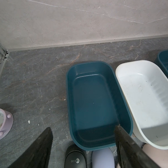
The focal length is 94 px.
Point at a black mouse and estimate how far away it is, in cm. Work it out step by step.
Position in the image: (75, 157)
Edges: (64, 156), (86, 156)
Apparent size = 86 - 64 = 22 px
True size ≈ 5.5 cm
Depth = focal length × true size / apparent size = 94 × 5.5 / 22 = 23.5 cm
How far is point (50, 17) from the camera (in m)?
0.406
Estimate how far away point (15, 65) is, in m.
0.426
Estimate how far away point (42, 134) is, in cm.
8.2
